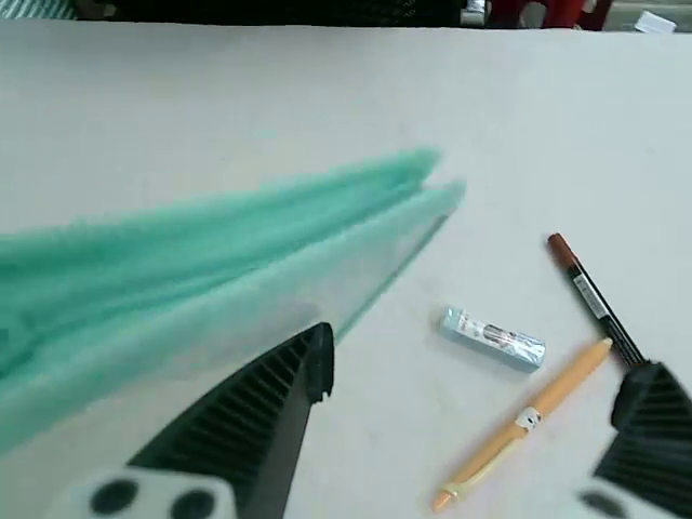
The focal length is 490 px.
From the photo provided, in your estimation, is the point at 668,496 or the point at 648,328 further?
the point at 648,328

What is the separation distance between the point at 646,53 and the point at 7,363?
1.688 ft

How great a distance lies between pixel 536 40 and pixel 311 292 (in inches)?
11.67

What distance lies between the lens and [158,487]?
0.230 ft

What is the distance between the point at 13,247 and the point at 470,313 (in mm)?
281

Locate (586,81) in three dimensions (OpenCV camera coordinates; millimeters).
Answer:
(181, -141, 388)

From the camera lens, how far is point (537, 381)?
0.887ft

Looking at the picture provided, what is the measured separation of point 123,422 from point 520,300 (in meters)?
0.23

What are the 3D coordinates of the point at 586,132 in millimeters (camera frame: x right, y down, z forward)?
(167, -93, 358)

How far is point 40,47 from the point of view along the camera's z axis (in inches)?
15.49

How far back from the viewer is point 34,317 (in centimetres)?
28.5

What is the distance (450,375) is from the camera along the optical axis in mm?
272

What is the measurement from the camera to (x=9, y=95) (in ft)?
1.22

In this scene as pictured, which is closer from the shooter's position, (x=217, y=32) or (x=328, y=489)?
(x=328, y=489)

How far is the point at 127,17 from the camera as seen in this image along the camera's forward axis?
0.42m

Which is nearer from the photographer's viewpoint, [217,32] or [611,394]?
[611,394]

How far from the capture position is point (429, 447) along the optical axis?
0.26 m

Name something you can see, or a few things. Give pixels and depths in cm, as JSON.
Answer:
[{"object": "brown pen", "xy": [589, 297], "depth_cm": 28.3}, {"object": "orange pen", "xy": [530, 416], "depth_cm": 25.7}, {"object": "pouch", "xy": [217, 254], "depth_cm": 30.3}, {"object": "small silvery-blue tube", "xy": [492, 336], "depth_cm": 26.7}]
